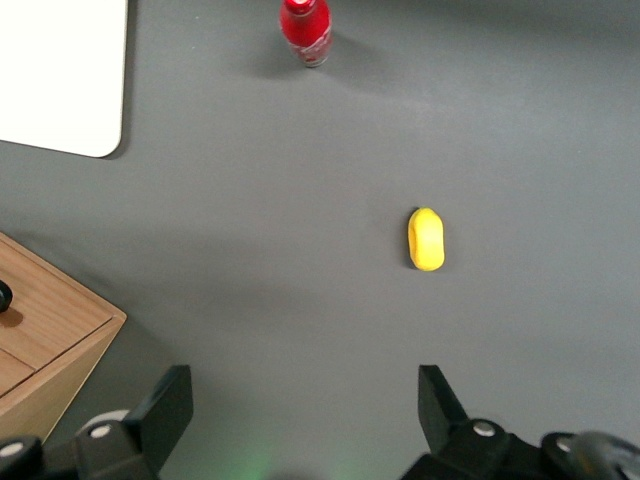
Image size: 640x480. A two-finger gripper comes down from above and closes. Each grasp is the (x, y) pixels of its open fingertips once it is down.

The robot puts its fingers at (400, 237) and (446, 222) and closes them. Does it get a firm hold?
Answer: Yes

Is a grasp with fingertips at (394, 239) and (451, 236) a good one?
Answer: Yes

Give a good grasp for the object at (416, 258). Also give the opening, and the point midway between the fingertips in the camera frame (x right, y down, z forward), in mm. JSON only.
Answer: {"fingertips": [[401, 239], [445, 236]], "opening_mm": 60, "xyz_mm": [135, -4, 527]}

